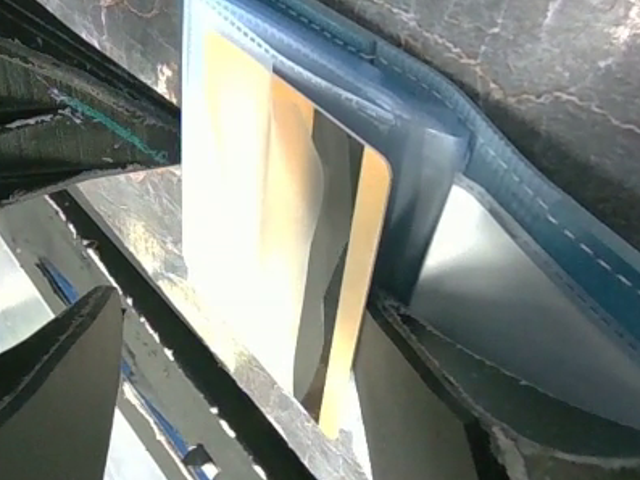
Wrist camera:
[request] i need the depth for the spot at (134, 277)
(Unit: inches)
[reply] Roughly 11.9 in.
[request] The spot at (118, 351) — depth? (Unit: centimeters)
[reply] Roughly 13.9 cm.
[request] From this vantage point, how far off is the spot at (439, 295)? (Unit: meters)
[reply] Roughly 0.130 m.
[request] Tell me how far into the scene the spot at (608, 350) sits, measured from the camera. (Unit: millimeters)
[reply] Roughly 109 mm.
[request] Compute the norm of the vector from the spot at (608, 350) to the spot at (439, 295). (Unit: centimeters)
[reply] Roughly 3.0 cm.
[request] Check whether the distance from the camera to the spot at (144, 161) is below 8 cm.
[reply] No.
